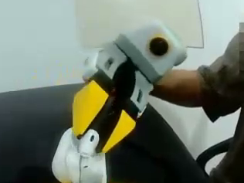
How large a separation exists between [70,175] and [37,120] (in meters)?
0.233

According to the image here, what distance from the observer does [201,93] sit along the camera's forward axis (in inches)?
13.14

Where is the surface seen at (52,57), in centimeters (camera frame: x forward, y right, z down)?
(65.0, -29.4, -15.3)

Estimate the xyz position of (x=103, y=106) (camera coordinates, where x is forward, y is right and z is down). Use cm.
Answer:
(13.7, -1.5, 1.2)

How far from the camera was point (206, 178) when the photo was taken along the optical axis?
12.7 centimetres

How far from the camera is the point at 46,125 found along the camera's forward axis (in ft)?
0.840

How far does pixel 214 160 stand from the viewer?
0.892m

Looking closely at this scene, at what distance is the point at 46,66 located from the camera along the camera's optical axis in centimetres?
65.3

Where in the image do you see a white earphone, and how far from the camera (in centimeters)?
(88,140), 11.3 centimeters

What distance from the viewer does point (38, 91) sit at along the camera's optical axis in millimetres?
566

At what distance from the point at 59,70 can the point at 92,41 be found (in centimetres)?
18.8

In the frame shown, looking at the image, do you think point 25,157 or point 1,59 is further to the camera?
point 1,59

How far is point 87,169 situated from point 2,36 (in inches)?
31.08

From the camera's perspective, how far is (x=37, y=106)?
1.218 feet

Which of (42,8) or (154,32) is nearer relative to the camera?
(154,32)

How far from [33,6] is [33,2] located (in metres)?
0.020

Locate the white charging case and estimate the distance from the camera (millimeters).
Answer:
[79, 163], 95 millimeters

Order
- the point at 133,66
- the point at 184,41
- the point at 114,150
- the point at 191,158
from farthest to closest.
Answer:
the point at 184,41 > the point at 133,66 > the point at 114,150 > the point at 191,158

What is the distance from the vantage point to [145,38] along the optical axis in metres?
0.181
